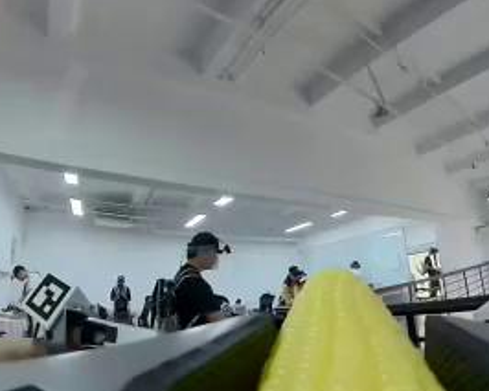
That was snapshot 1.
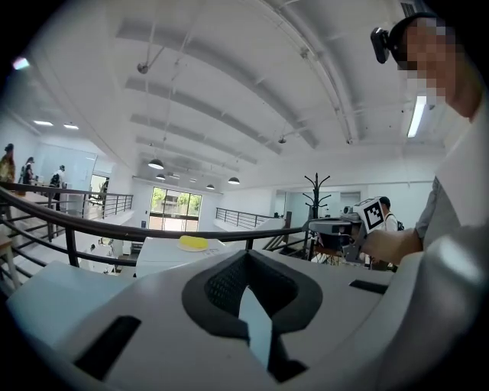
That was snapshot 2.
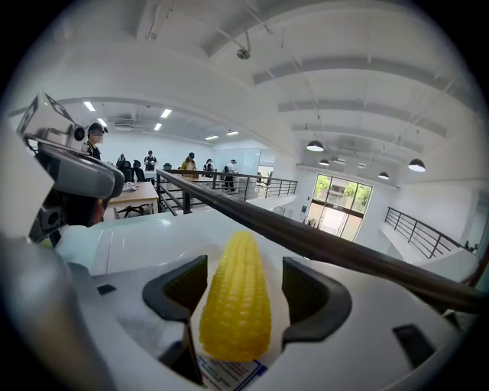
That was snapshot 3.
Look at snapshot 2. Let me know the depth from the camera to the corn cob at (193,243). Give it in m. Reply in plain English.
I'd estimate 0.51 m.

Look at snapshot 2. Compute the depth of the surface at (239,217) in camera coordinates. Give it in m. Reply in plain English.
6.10 m.

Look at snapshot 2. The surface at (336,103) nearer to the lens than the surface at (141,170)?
yes

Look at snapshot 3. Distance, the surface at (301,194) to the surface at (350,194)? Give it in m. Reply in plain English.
Close to 3.02 m.

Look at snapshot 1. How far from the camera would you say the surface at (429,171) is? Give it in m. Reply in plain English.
I'd estimate 4.94 m.

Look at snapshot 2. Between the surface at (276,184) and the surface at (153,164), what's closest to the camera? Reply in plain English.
Looks like the surface at (153,164).

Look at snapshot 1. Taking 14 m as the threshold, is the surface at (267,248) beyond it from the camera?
no

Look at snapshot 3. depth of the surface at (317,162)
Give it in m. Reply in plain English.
Close to 5.88 m.

